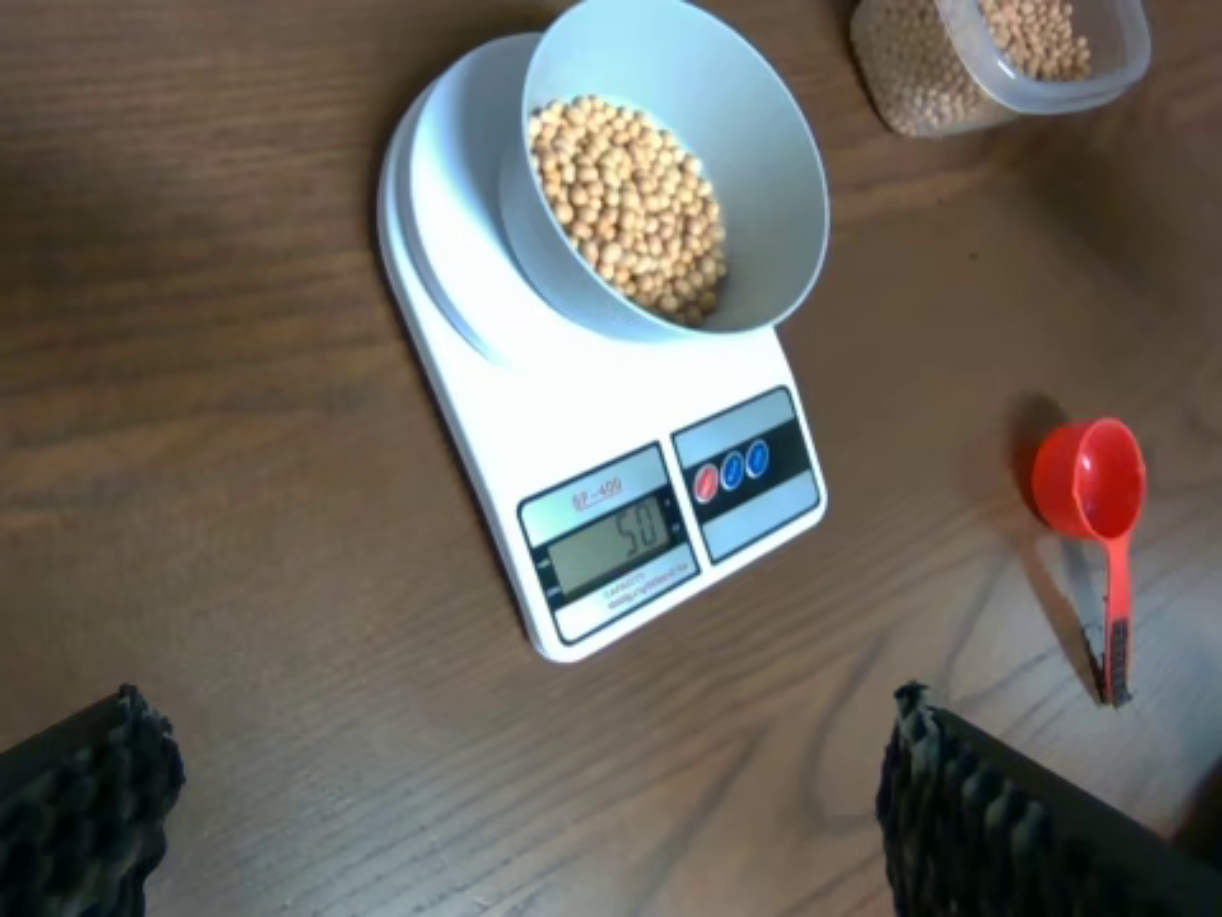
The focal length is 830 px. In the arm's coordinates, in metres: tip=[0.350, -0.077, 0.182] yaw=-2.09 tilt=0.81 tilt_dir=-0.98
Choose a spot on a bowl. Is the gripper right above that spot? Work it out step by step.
Bowl: pixel (650, 54)
Going straight down, the gripper lands at: (269, 695)
Gap right in the picture ≈ 0.101 m
Gap up in the picture ≈ 0.225 m
Picture right, in the arm's axes = (cos(yaw), sin(yaw)) = (cos(-2.09), sin(-2.09)) = (-0.496, -0.868)
Picture up, in the arm's axes = (-sin(yaw), cos(yaw)) = (0.868, -0.496)
Move = gap right × picture right + gap up × picture up = 0.101 × (-0.496, -0.868) + 0.225 × (0.868, -0.496) = (0.145, -0.199) m
Target = tip + move = (0.350, -0.077) + (0.145, -0.199) = (0.495, -0.276) m
Distance to move = √(0.145² + (-0.199)²) = 0.246 m
Lined up (within 0.02 m)? 0.246 ≥ 0.02, so no
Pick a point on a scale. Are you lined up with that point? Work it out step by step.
Scale: pixel (635, 444)
Going straight down, the gripper lands at: (269, 695)
Gap right in the picture ≈ 0.123 m
Gap up in the picture ≈ 0.093 m
Picture right, in the arm's axes = (cos(yaw), sin(yaw)) = (cos(-2.09), sin(-2.09)) = (-0.496, -0.868)
Picture up, in the arm's axes = (-sin(yaw), cos(yaw)) = (0.868, -0.496)
Move = gap right × picture right + gap up × picture up = 0.123 × (-0.496, -0.868) + 0.093 × (0.868, -0.496) = (0.020, -0.153) m
Target = tip + move = (0.350, -0.077) + (0.020, -0.153) = (0.370, -0.230) m
Distance to move = √(0.020² + (-0.153)²) = 0.154 m
Lined up (within 0.02 m)? 0.154 ≥ 0.02, so no
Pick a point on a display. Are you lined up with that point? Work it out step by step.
Display: pixel (627, 536)
Going straight down, the gripper lands at: (269, 695)
Gap right in the picture ≈ 0.122 m
Gap up in the picture ≈ 0.059 m
Picture right, in the arm's axes = (cos(yaw), sin(yaw)) = (cos(-2.09), sin(-2.09)) = (-0.496, -0.868)
Picture up, in the arm's axes = (-sin(yaw), cos(yaw)) = (0.868, -0.496)
Move = gap right × picture right + gap up × picture up = 0.122 × (-0.496, -0.868) + 0.059 × (0.868, -0.496) = (-0.009, -0.135) m
Target = tip + move = (0.350, -0.077) + (-0.009, -0.135) = (0.341, -0.212) m
Distance to move = √((-0.009)² + (-0.135)²) = 0.135 m
Lined up (within 0.02 m)? 0.135 ≥ 0.02, so no
